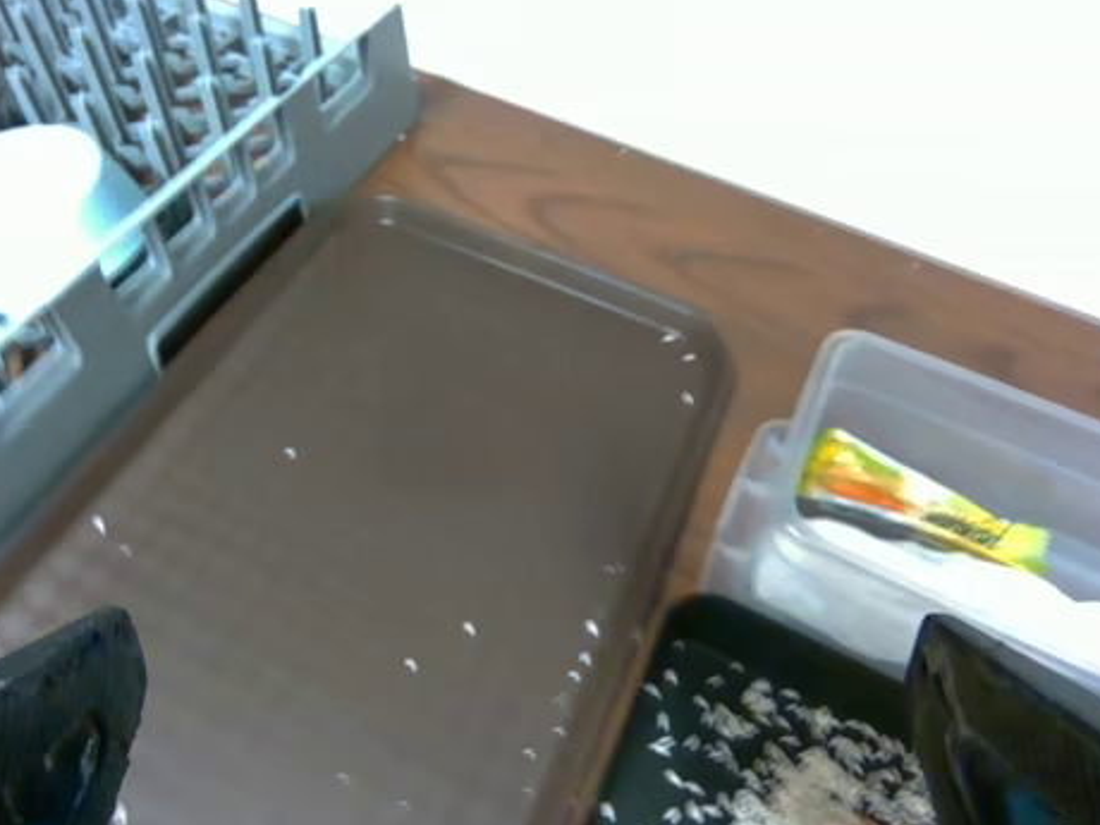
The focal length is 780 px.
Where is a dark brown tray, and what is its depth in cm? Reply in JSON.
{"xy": [486, 390], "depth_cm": 47.1}
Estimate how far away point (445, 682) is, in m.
0.37
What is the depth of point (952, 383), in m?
0.38
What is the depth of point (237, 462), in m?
0.43
